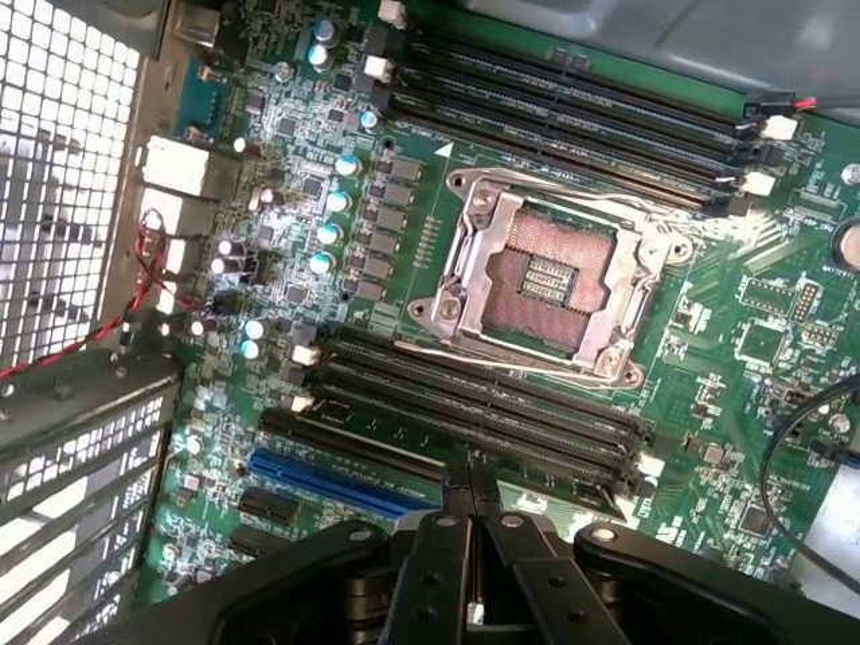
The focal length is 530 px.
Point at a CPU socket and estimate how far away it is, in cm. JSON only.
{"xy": [547, 285], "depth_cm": 21.9}
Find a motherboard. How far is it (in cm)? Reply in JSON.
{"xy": [559, 262], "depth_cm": 21.6}
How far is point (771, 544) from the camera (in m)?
0.23
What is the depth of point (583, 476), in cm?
22.6
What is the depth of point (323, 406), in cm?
22.1
